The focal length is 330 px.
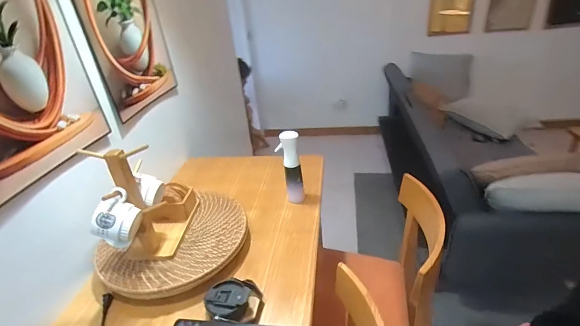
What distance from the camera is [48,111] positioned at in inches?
28.90

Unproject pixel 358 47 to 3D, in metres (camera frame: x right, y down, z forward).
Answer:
(0.547, -0.930, 2.640)

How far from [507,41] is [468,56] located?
253mm

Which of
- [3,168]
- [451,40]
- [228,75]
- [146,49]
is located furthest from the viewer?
[451,40]

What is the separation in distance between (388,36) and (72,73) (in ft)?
7.704

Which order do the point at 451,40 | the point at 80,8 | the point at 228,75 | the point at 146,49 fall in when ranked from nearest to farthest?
1. the point at 80,8
2. the point at 146,49
3. the point at 228,75
4. the point at 451,40

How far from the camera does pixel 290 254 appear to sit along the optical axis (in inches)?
34.18

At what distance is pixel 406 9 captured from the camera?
2462 mm

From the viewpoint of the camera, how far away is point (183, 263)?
0.798 m

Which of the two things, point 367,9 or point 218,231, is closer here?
point 218,231

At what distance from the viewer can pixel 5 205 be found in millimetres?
628

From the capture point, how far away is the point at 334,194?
208.8 centimetres

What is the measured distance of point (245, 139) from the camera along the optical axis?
2151 mm

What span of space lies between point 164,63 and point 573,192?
1.506 meters

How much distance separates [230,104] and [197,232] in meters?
1.135

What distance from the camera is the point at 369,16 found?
2.541 metres

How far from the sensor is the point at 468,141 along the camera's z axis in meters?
1.874

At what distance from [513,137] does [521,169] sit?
479 mm

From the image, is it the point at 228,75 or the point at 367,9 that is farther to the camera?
the point at 367,9

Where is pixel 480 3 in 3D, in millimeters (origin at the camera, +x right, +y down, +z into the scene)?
(1345, -1128, 2322)

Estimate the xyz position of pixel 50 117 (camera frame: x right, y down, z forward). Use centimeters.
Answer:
(-53.8, -10.2, 73.9)

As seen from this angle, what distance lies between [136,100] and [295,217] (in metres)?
0.616

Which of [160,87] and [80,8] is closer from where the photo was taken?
[80,8]
